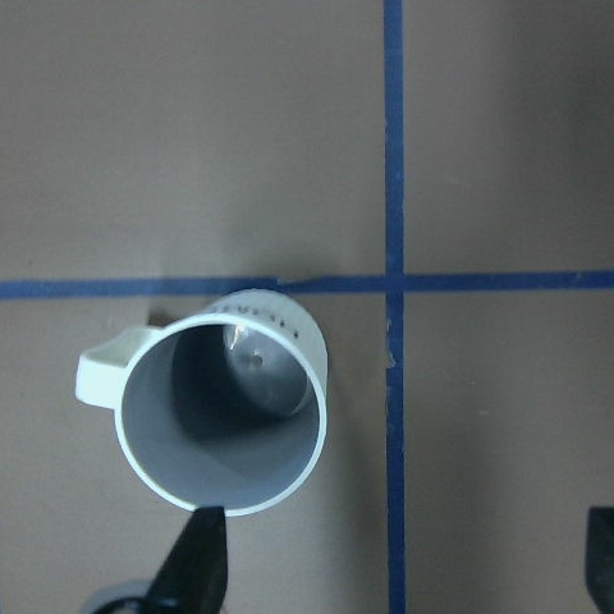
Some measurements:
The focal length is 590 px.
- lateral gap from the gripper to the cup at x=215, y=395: left by 91 millimetres
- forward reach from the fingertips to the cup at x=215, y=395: 166 millimetres
